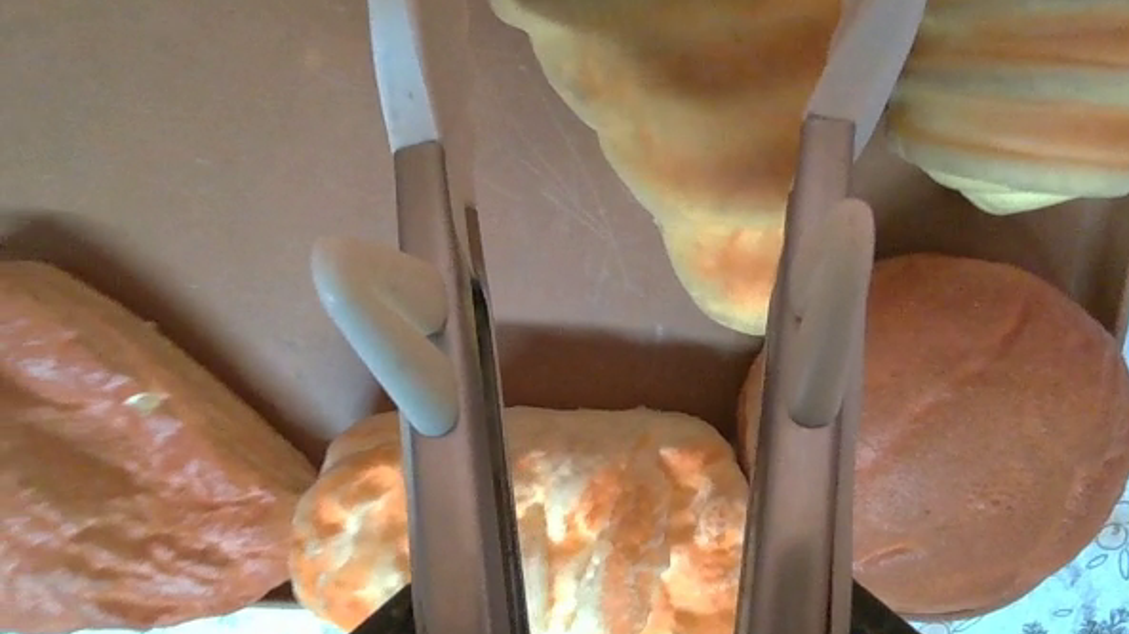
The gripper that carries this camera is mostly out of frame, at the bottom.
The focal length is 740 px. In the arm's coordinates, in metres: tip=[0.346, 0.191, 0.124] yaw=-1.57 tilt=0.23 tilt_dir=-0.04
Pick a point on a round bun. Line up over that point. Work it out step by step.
Round bun: pixel (990, 436)
Going straight down, the gripper lands at: (618, 386)
Error right in the picture ≈ 0.080 m
Error up in the picture ≈ -0.001 m
Picture right, in the arm's axes = (cos(yaw), sin(yaw)) = (cos(-1.57), sin(-1.57)) = (0.001, -1.000)
Picture up, in the arm's axes = (-sin(yaw), cos(yaw)) = (1.000, 0.001)
Move = error right × picture right + error up × picture up = 0.080 × (0.001, -1.000) + (-0.001) × (1.000, 0.001) = (-0.001, -0.080) m
New position = tip + move = (0.346, 0.191) + (-0.001, -0.080) = (0.345, 0.111) m
Distance to move = √((-0.001)² + (-0.080)²) = 0.080 m
Lined up to begin with (within 0.02 m)? 0.080 ≥ 0.02, so no
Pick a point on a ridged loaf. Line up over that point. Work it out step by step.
Ridged loaf: pixel (574, 518)
Going straight down, the gripper lands at: (618, 386)
Error right in the picture ≈ -0.011 m
Error up in the picture ≈ -0.020 m
Picture right, in the arm's axes = (cos(yaw), sin(yaw)) = (cos(-1.57), sin(-1.57)) = (0.001, -1.000)
Picture up, in the arm's axes = (-sin(yaw), cos(yaw)) = (1.000, 0.001)
Move = error right × picture right + error up × picture up = -0.011 × (0.001, -1.000) + (-0.020) × (1.000, 0.001) = (-0.020, 0.011) m
New position = tip + move = (0.346, 0.191) + (-0.020, 0.011) = (0.326, 0.202) m
Distance to move = √((-0.020)² + 0.011²) = 0.023 m
Lined up to begin with (within 0.02 m)? 0.023 ≥ 0.02, so no
